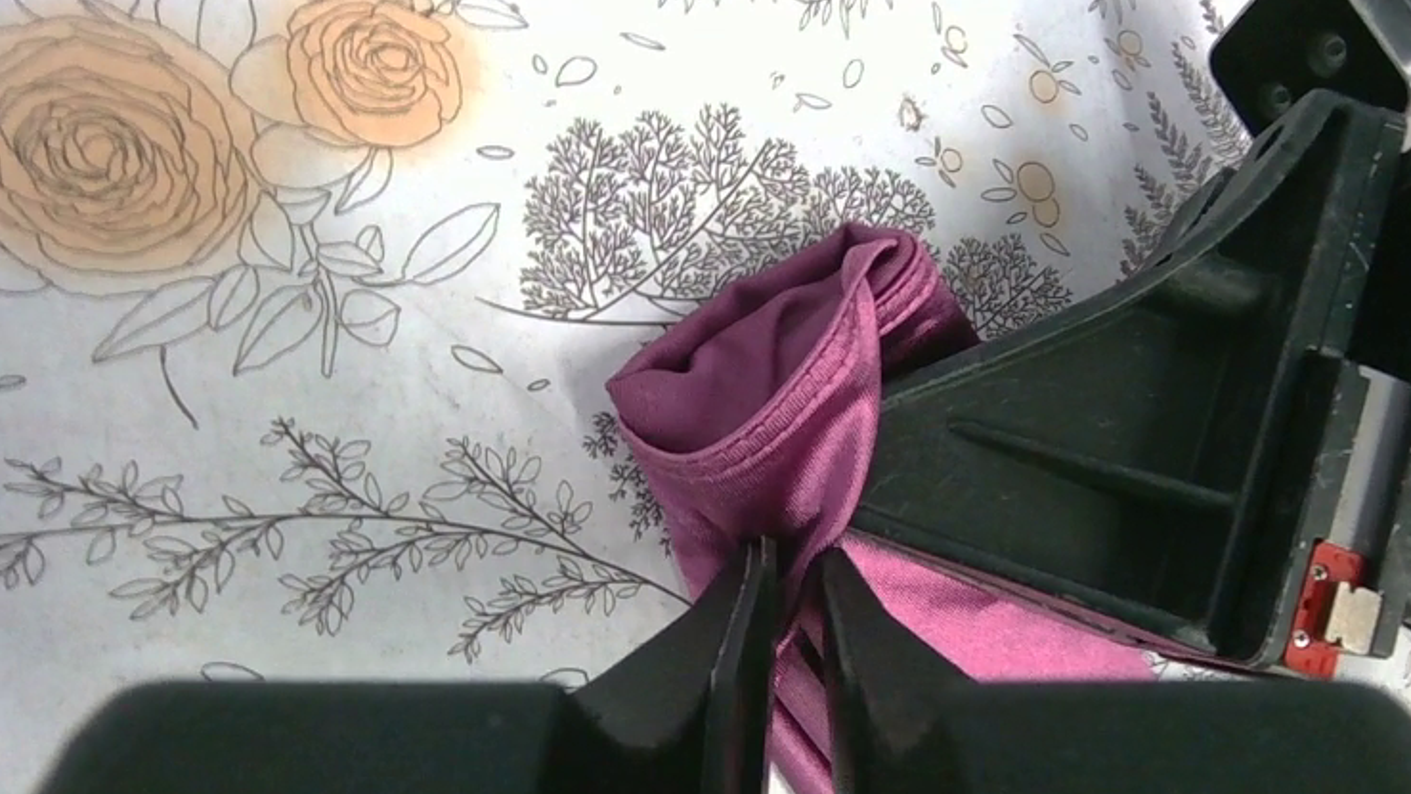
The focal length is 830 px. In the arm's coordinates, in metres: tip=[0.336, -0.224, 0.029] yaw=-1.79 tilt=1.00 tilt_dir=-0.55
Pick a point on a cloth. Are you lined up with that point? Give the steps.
Cloth: pixel (748, 397)
Going straight down, the gripper lands at: (793, 556)
Error right in the image ≈ -0.011 m
Error up in the image ≈ 0.028 m
Image right, in the arm's axes = (cos(yaw), sin(yaw)) = (cos(-1.79), sin(-1.79)) = (-0.217, -0.976)
Image up, in the arm's axes = (-sin(yaw), cos(yaw)) = (0.976, -0.217)
Move = error right × image right + error up × image up = -0.011 × (-0.217, -0.976) + 0.028 × (0.976, -0.217) = (0.030, 0.005) m
Goal = tip + move = (0.336, -0.224) + (0.030, 0.005) = (0.366, -0.219) m
Length of the move = √(0.030² + 0.005²) = 0.030 m
Lined up (within 0.02 m)? 0.030 ≥ 0.02, so no
